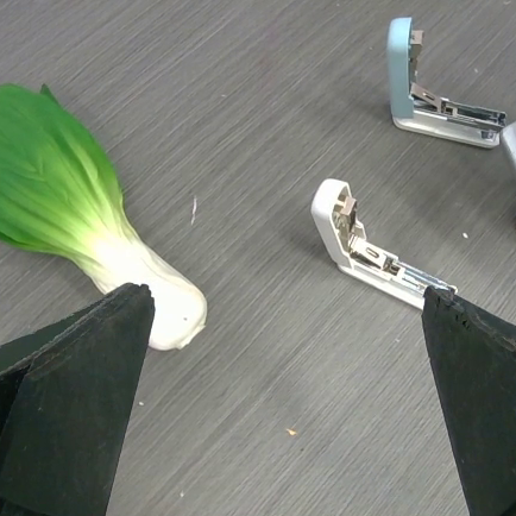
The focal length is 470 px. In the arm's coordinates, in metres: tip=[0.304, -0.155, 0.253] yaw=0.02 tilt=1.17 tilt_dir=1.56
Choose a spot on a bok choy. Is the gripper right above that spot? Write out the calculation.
Bok choy: pixel (38, 181)
Spot straight below the gripper: (268, 347)
Gap right in the picture ≈ -0.164 m
Gap up in the picture ≈ 0.108 m
Picture right, in the arm's axes = (cos(yaw), sin(yaw)) = (cos(0.02), sin(0.02)) = (1.000, 0.020)
Picture up, in the arm's axes = (-sin(yaw), cos(yaw)) = (-0.020, 1.000)
Move = gap right × picture right + gap up × picture up = -0.164 × (1.000, 0.020) + 0.108 × (-0.020, 1.000) = (-0.166, 0.105) m
Target = tip + move = (0.304, -0.155) + (-0.166, 0.105) = (0.138, -0.050) m
Distance to move = √((-0.166)² + 0.105²) = 0.196 m
Lined up (within 0.02 m)? 0.196 ≥ 0.02, so no
